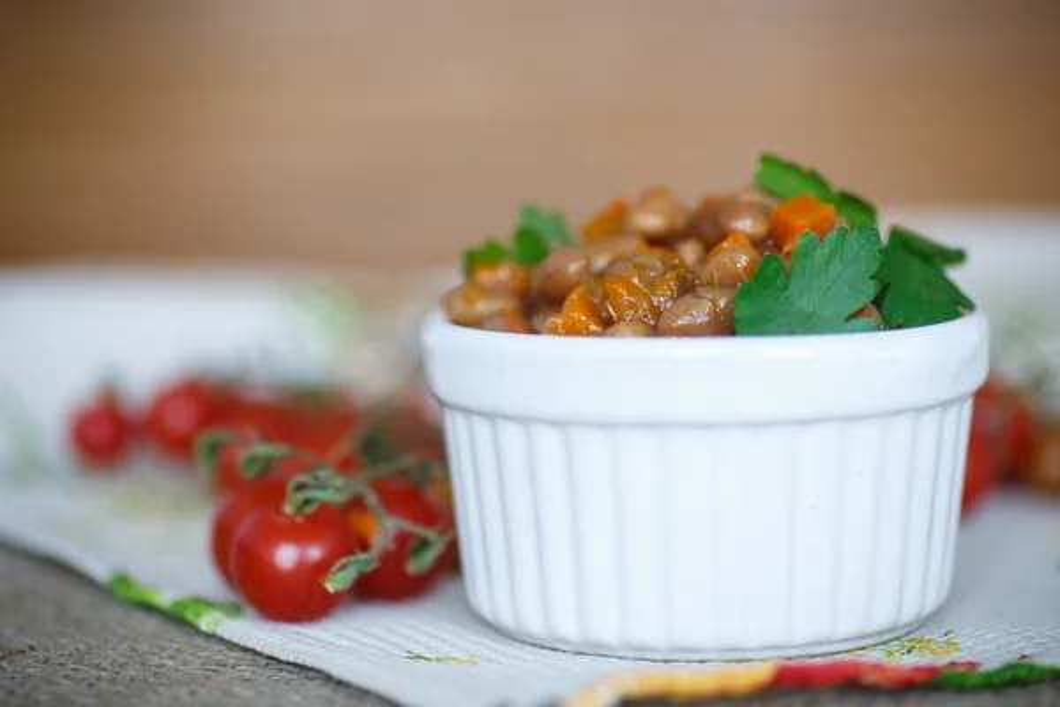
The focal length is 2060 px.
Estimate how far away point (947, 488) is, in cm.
35.4
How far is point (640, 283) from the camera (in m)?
0.343
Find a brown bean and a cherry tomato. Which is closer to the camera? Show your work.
Brown bean: pixel (700, 313), depth ~ 33.1 cm
Cherry tomato: pixel (290, 561), depth ~ 36.5 cm
Depths: 33.1 < 36.5
Closer: brown bean
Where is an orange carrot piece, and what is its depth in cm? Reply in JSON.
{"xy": [801, 220], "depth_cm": 35.0}
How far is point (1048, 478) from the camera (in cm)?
47.1
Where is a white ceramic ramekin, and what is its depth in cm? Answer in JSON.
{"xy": [709, 485], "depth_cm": 32.9}
